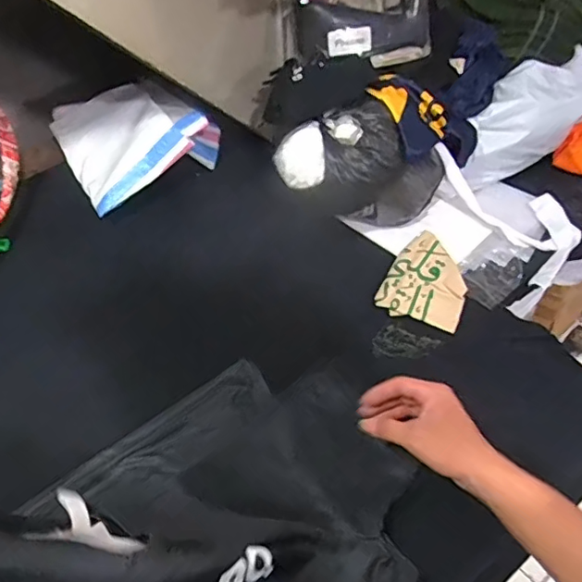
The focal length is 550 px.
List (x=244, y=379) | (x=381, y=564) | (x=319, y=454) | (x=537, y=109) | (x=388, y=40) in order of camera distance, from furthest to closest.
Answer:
(x=537, y=109)
(x=388, y=40)
(x=244, y=379)
(x=319, y=454)
(x=381, y=564)

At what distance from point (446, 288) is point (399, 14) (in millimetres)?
401

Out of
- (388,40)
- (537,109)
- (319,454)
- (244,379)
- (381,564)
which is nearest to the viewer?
(381,564)

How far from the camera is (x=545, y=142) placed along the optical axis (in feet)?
3.305

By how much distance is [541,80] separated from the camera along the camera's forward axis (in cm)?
96.5

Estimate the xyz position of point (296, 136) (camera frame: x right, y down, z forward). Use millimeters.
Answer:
(7, -214, 781)

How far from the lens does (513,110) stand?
37.18 inches

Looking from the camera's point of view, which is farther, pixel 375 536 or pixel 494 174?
pixel 494 174

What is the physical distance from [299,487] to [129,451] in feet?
0.737

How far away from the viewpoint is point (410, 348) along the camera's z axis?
0.800 m

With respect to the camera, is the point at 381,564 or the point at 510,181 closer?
the point at 381,564

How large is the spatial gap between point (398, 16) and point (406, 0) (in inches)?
1.05

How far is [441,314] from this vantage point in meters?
0.815

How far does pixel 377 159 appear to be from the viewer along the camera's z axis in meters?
0.757

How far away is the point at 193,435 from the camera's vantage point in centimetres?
70.7

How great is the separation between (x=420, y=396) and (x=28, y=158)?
106.9 centimetres

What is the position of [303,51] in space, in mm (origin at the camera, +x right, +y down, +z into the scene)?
(17, -356, 844)

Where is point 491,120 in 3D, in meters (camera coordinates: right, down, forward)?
(0.328, -0.278, 0.938)

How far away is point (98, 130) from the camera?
1.058 m

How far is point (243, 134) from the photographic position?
0.999 meters

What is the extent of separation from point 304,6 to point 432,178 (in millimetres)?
314

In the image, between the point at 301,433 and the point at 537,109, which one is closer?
the point at 301,433

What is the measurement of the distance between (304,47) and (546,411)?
0.623m
